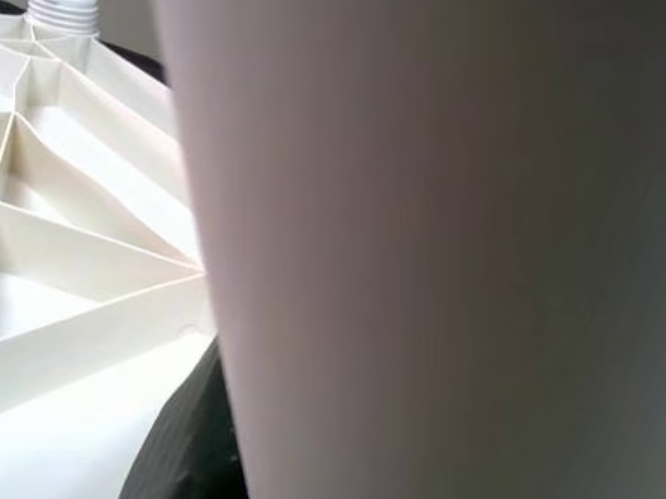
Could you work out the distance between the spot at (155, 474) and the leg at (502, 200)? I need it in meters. 0.046 meters
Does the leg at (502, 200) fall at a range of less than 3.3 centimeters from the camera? nope
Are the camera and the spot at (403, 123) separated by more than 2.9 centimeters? yep
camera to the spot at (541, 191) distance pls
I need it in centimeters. 4.8 centimeters
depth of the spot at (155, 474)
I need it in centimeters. 6.6 centimeters
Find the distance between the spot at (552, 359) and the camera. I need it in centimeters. 5.3 centimeters
